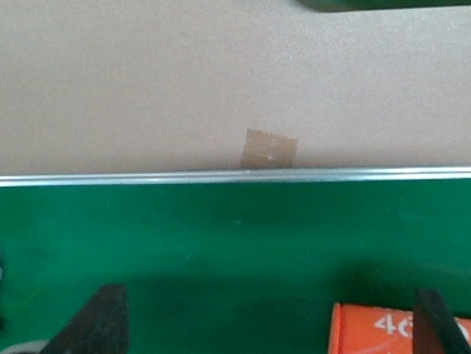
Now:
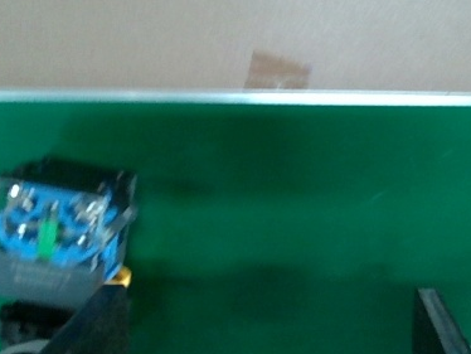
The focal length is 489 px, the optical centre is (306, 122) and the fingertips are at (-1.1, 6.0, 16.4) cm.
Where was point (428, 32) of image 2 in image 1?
[396, 107]
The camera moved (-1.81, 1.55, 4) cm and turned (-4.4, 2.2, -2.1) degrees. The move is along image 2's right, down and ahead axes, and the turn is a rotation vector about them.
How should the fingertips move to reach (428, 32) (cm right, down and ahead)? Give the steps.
Same point in image 1: (396, 107)
Lens distortion: small
Corrected for the turn = (396, 107) rotated by (4.4, -2.2, 2.1) degrees = (378, 72)
Parallax in x = 378 - 428 = -50 px
Pixels from centre = 378 - 306 = 72 px
Depth = (focal length · move right - pixels from centre · move ahead) / parallax = (489 · (-1.81) - 72 · 4) / (-50) = (-885.09 - 288) / (-50) = -1173.09 / (-50) = 23.5 cm
Right of the camera = (x - centre x) · depth / focal length = (428 - 306) · 23.5 / 489 = 5.9 cm
Down from the camera = (y - centre y) · depth / focal length = (32 - 122) · 23.5 / 489 = -4.3 cm
From the fingertips = (right, down, depth) - fingertips = (5.9, -4.3, 23.5) - (-1.1, 6.0, 16.4) = (7.0, -10.3, 7.1) cm
Between the fingers? no
